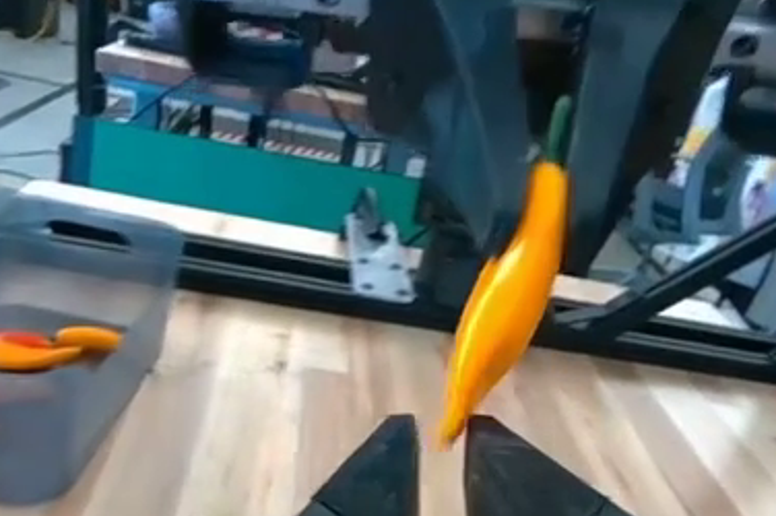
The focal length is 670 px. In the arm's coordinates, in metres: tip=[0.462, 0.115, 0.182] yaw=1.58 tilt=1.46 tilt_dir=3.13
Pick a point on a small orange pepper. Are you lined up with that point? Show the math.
Small orange pepper: pixel (502, 296)
Where the gripper would land if it went straight down: (447, 450)
Offset right in the image ≈ 0.004 m
Offset up in the image ≈ 0.009 m
Image right, in the arm's axes = (cos(yaw), sin(yaw)) = (cos(1.58), sin(1.58)) = (-0.009, 1.000)
Image up, in the arm's axes = (-sin(yaw), cos(yaw)) = (-1.000, -0.009)
Move = offset right × image right + offset up × image up = 0.004 × (-0.009, 1.000) + 0.009 × (-1.000, -0.009) = (-0.009, 0.004) m
Goal = tip + move = (0.462, 0.115) + (-0.009, 0.004) = (0.453, 0.119) m
Distance to move = √((-0.009)² + 0.004²) = 0.010 m
Lined up (within 0.02 m)? 0.010 < 0.02, so yes
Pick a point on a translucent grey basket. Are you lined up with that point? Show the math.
Translucent grey basket: pixel (31, 403)
Where the gripper would land if it went straight down: (447, 450)
Offset right in the image ≈ -0.150 m
Offset up in the image ≈ 0.166 m
Image right, in the arm's axes = (cos(yaw), sin(yaw)) = (cos(1.58), sin(1.58)) = (-0.009, 1.000)
Image up, in the arm's axes = (-sin(yaw), cos(yaw)) = (-1.000, -0.009)
Move = offset right × image right + offset up × image up = -0.150 × (-0.009, 1.000) + 0.166 × (-1.000, -0.009) = (-0.165, -0.151) m
Goal = tip + move = (0.462, 0.115) + (-0.165, -0.151) = (0.297, -0.036) m
Distance to move = √((-0.165)² + (-0.151)²) = 0.224 m
Lined up (within 0.02 m)? 0.224 ≥ 0.02, so no
